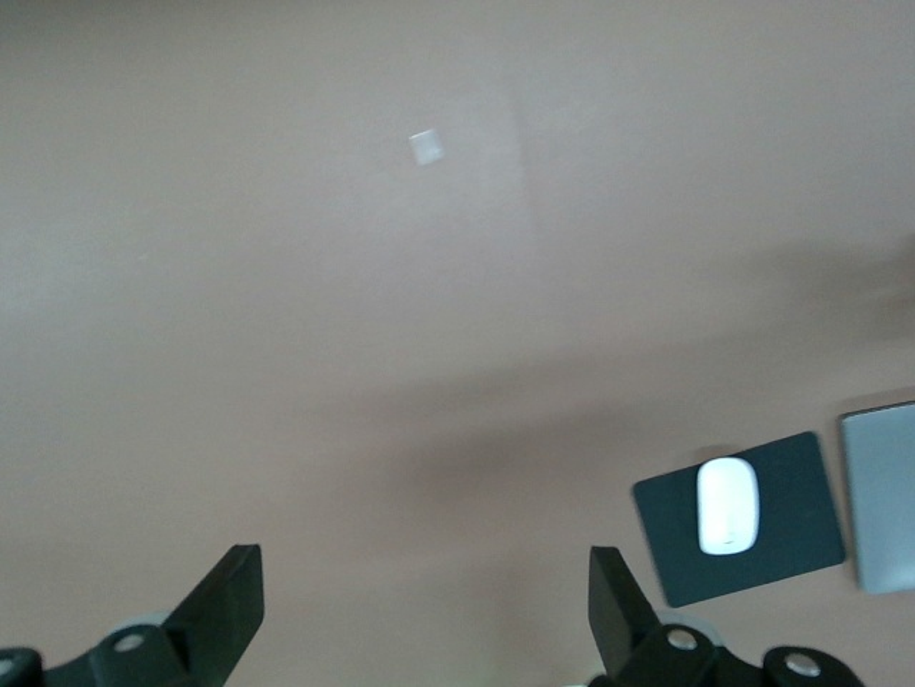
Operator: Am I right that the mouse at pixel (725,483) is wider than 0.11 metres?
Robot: Nope
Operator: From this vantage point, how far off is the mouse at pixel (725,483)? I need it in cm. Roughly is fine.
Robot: 59 centimetres or so.
